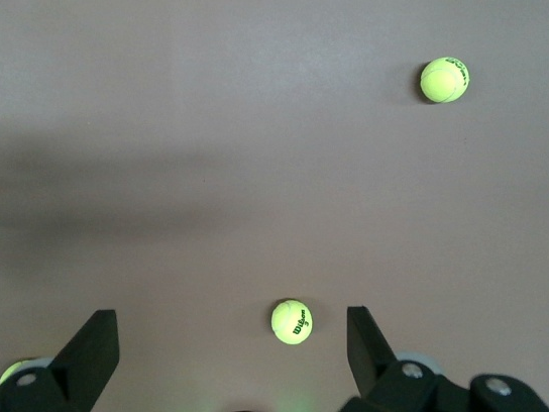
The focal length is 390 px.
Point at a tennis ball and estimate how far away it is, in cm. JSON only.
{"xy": [445, 76], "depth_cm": 55.6}
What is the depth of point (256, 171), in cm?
62.6
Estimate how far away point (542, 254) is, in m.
0.674
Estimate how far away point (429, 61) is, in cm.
60.5
